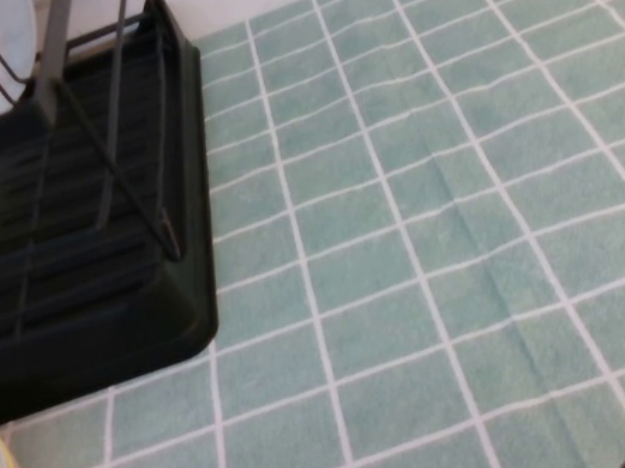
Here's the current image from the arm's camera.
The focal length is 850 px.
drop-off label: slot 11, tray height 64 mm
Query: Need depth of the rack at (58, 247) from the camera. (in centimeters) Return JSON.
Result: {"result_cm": 36.8}
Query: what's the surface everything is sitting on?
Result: a green cloth with white grid lines
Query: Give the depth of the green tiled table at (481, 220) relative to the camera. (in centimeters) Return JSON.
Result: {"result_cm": 36.6}
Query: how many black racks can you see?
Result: just one
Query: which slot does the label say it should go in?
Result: The label says it should go in slot 11.
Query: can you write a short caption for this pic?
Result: A black rack with a tray-like base sits on a pale green checked cloth.
